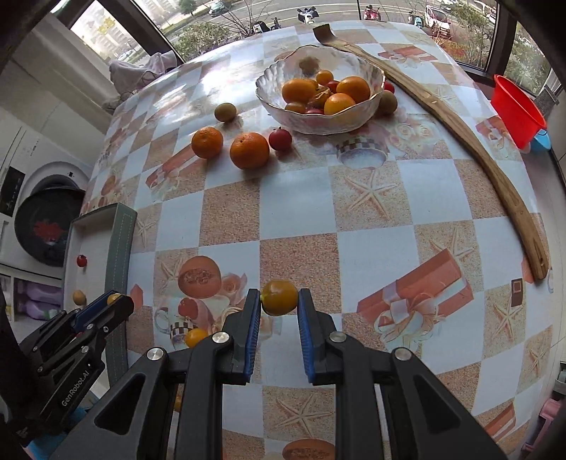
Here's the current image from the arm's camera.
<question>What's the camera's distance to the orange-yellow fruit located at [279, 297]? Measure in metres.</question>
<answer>0.108 metres</answer>
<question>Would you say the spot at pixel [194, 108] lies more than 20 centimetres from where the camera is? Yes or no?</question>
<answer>yes</answer>
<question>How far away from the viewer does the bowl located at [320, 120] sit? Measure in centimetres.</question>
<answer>15.8 centimetres</answer>
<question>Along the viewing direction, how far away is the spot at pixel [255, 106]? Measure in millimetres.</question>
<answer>237 millimetres</answer>
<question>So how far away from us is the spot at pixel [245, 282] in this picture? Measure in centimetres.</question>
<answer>18.4 centimetres</answer>
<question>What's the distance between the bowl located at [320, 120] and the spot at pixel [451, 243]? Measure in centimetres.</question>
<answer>15.1 centimetres</answer>
